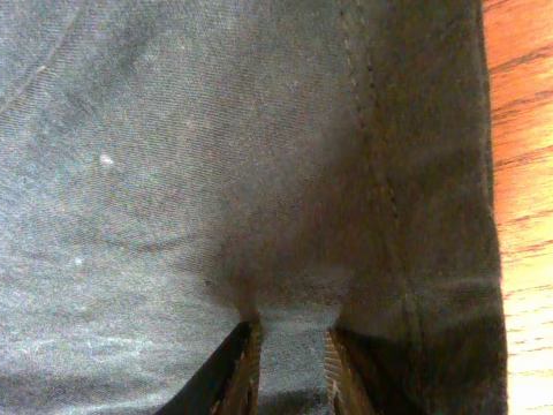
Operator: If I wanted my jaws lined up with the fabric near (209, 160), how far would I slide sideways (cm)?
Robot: Left 1.8 cm
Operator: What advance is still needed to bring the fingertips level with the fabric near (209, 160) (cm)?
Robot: 0.6 cm
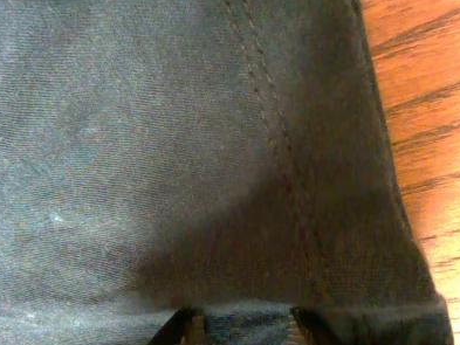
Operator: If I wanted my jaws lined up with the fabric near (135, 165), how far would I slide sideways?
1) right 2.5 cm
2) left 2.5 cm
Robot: 2)
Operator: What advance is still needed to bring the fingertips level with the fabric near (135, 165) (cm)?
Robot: 0.9 cm
